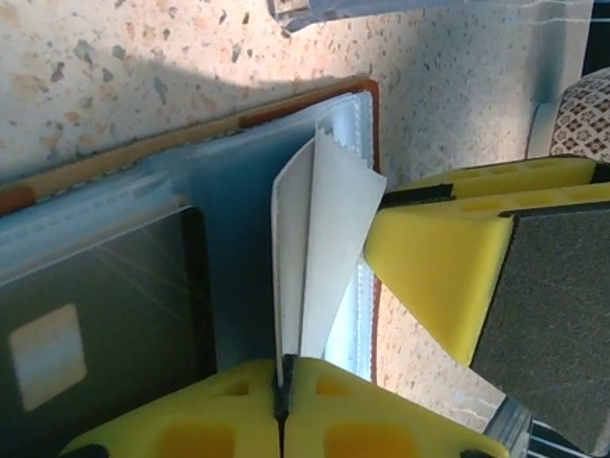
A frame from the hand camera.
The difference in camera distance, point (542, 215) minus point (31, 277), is 4.8 centimeters.
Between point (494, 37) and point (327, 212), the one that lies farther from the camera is point (494, 37).
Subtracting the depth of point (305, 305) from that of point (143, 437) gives -4.6 centimeters.
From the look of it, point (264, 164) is 10.6 centimeters from the camera.
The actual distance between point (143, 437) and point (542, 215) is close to 8.9 centimeters.
